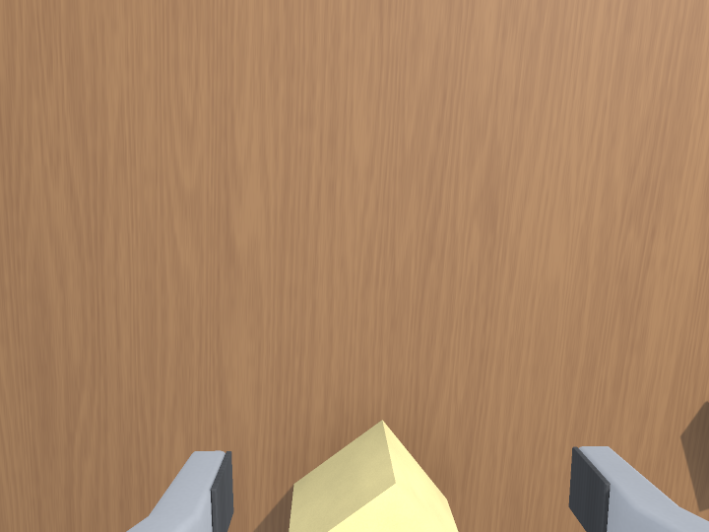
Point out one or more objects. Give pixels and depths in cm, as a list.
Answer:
- cube (370, 491): 25.5 cm

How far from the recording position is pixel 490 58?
0.276 meters

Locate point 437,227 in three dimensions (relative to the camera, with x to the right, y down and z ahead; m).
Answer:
(0.044, -0.020, 0.290)

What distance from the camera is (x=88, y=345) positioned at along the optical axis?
293 millimetres

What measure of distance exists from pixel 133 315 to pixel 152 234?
0.045 m

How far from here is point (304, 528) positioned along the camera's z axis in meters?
0.265

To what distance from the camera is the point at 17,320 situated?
0.289m

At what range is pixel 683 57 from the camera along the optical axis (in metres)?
0.281

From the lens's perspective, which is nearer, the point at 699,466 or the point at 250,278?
the point at 250,278

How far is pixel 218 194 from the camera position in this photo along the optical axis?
0.282 m

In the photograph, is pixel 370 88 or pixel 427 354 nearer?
pixel 370 88

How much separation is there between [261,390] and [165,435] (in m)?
0.059

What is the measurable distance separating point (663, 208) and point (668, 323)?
6.4 cm

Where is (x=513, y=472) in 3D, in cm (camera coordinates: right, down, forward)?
(9.2, 11.9, 31.8)

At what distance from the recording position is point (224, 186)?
28.1 centimetres

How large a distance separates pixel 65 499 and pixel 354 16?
0.992ft

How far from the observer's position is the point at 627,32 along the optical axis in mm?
277
